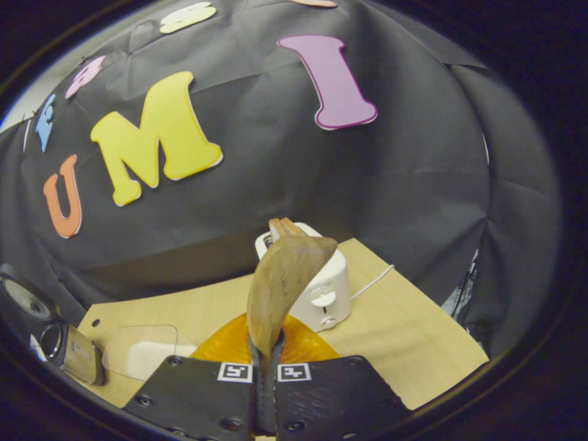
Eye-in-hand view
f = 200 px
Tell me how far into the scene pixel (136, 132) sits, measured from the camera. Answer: Approximately 33.2 cm
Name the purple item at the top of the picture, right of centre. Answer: A letter I
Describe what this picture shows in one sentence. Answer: A black gripper holds a brown, curved wooden-looking object above a light wooden table with a white device on it, in front of a black backdrop decorated with colourful letters.
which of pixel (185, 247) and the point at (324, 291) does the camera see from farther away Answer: Pixel (185, 247)
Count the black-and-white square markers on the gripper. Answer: Two
